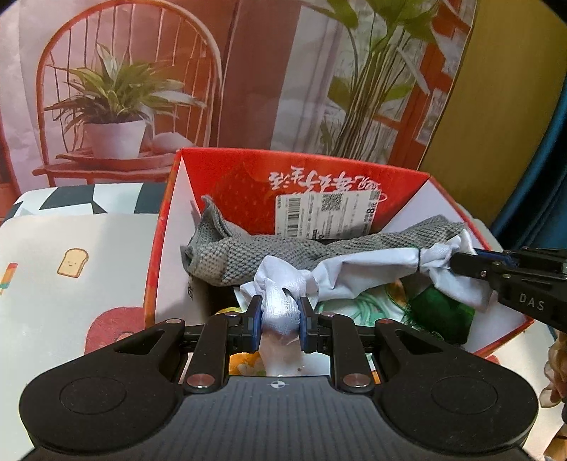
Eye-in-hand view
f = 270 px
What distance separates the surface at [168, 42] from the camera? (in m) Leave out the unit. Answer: 0.313
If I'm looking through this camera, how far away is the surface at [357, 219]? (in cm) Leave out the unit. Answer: 31.1
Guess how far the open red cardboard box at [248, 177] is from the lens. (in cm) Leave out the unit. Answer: 24.8
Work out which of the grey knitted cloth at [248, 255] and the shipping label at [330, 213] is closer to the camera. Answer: grey knitted cloth
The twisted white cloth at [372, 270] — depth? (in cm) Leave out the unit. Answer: 20.9
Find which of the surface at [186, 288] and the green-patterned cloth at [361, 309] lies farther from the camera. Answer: green-patterned cloth at [361, 309]
